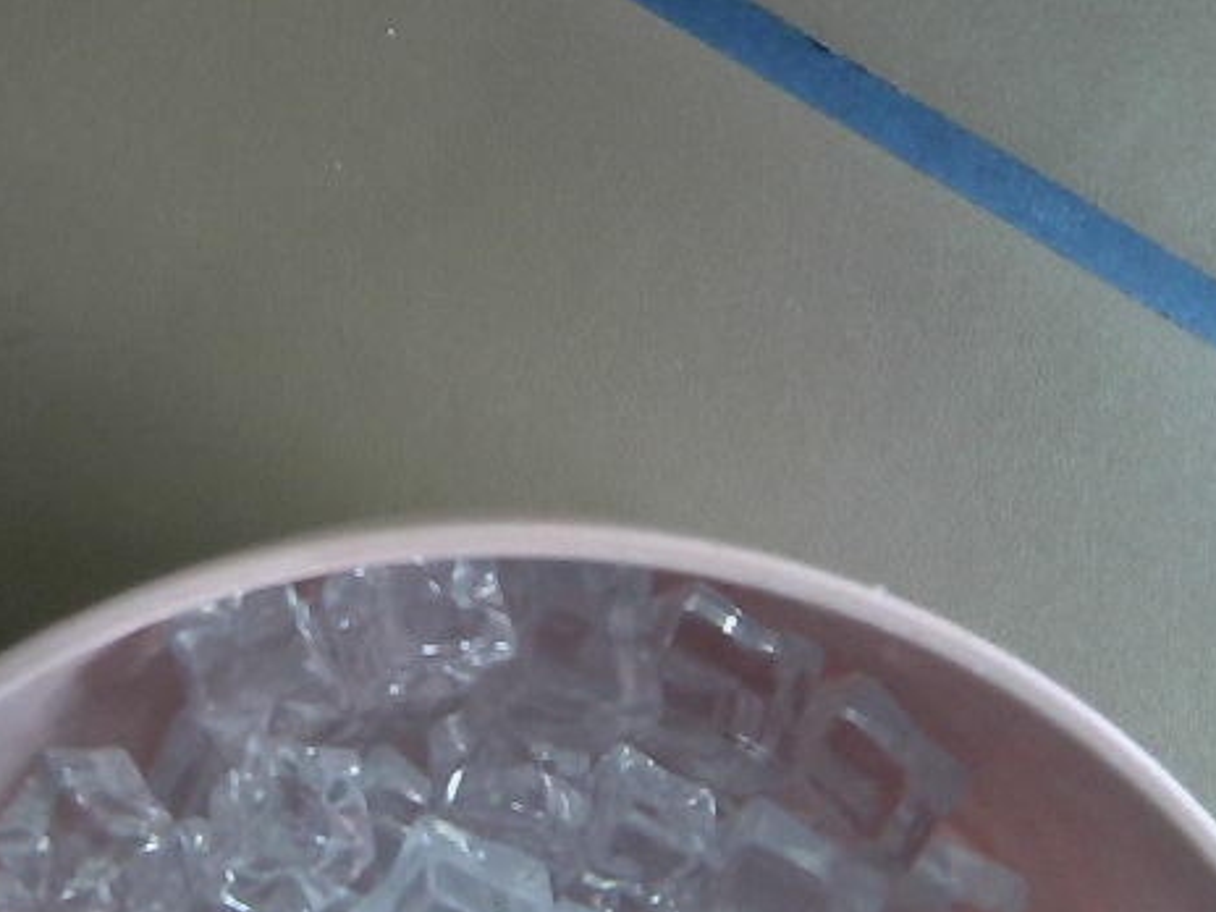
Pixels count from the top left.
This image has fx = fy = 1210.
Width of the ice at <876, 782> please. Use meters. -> about 0.025 meters
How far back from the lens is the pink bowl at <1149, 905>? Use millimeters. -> about 148 millimeters
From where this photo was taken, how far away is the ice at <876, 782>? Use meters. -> about 0.176 meters
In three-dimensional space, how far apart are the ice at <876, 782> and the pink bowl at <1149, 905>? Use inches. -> about 1.5 inches
